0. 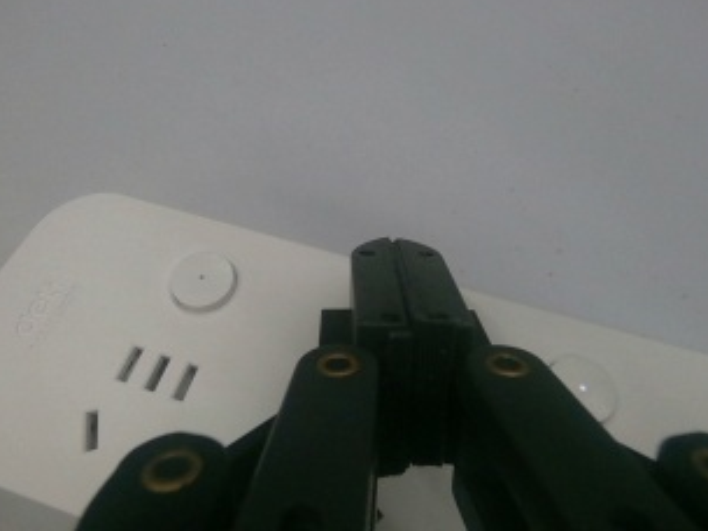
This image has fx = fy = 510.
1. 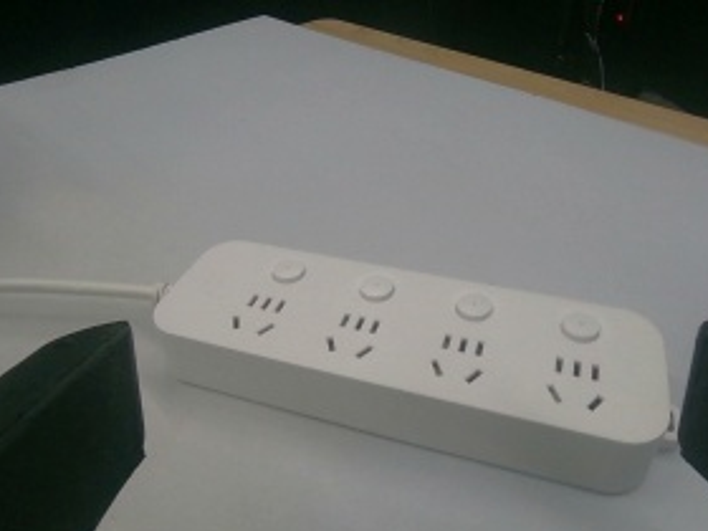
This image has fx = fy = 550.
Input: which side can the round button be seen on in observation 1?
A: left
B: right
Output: B
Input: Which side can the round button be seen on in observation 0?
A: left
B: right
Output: A
